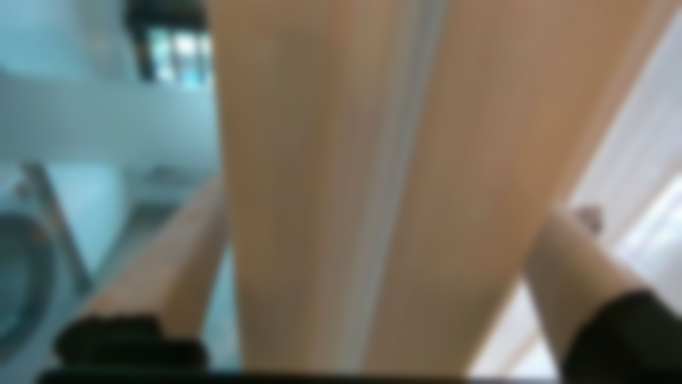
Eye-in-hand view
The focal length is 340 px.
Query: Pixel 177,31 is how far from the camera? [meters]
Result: Pixel 177,31 sits about 1.58 m away.
